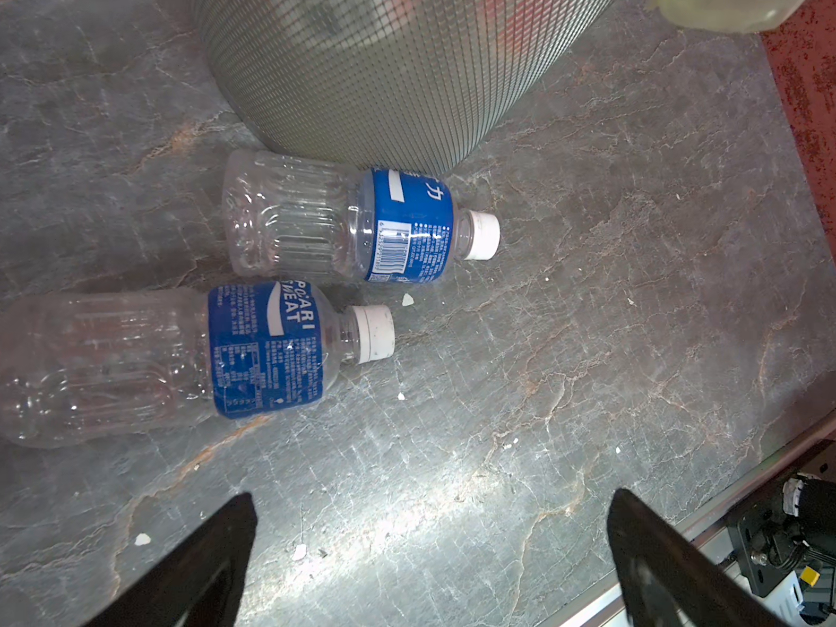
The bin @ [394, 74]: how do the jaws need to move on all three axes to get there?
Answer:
1.4 centimeters to the left, then 10.3 centimeters up, then 12.1 centimeters forward
